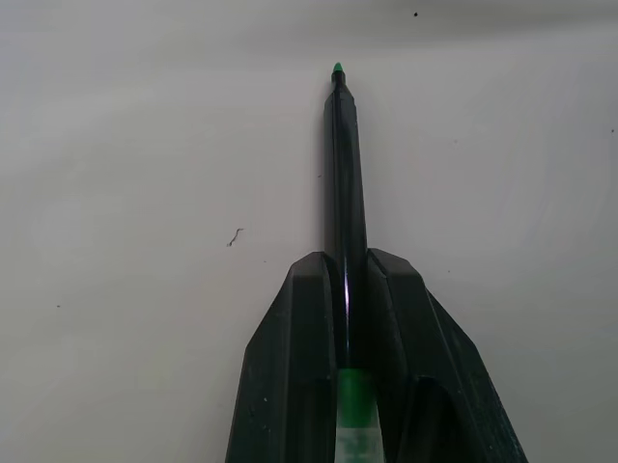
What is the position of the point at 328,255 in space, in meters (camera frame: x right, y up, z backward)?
(0.005, -0.005, -0.097)

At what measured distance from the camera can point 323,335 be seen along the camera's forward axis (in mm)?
65

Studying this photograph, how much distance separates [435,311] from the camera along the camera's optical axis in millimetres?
70

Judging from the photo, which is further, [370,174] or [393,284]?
[370,174]

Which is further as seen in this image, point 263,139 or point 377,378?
point 263,139

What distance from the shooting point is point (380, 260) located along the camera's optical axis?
0.09 m

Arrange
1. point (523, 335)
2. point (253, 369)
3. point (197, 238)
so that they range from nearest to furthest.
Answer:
point (253, 369) → point (523, 335) → point (197, 238)

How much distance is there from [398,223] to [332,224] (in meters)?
0.02

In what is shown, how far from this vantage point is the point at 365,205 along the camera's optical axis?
0.357 feet

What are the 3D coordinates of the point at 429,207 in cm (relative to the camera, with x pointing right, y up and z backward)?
(3.3, 0.7, -10.7)

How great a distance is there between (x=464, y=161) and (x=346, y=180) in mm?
37

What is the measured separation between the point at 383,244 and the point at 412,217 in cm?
1.2

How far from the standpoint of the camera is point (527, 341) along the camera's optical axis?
0.09 metres

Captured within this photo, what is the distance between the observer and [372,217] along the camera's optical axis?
10.7 centimetres

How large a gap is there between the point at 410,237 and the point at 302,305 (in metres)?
0.04

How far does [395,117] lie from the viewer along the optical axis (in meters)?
0.12

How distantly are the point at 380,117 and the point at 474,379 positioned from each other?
3.44 inches

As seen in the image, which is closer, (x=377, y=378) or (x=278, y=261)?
(x=377, y=378)

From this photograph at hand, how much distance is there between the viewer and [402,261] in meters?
0.09

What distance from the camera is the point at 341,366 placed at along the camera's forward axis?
0.08 m

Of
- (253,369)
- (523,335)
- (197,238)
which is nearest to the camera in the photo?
(253,369)

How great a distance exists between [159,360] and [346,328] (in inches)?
1.96

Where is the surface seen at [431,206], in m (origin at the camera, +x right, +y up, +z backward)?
(0.034, 0.008, -0.107)
